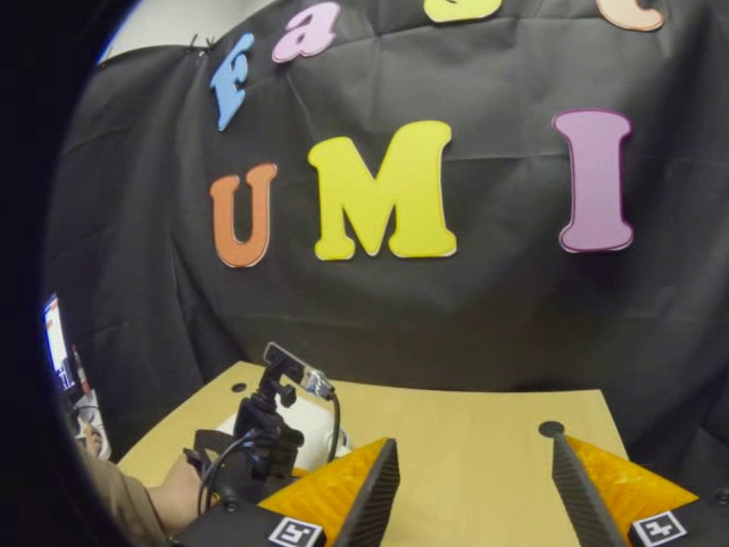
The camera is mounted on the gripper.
From the look of it, point (x=485, y=264) is 0.737 m from the camera.
The camera sees point (x=455, y=132) at a depth of 0.721 m.
Looking through the camera, point (x=621, y=308) is about 0.647 m away.
The range from the camera to point (x=593, y=225) is 0.637 m.
The distance separating point (x=433, y=188) and point (x=485, y=264) is roughly 0.212 m.
From the look of it, point (x=480, y=152) is 0.707 m from the camera.
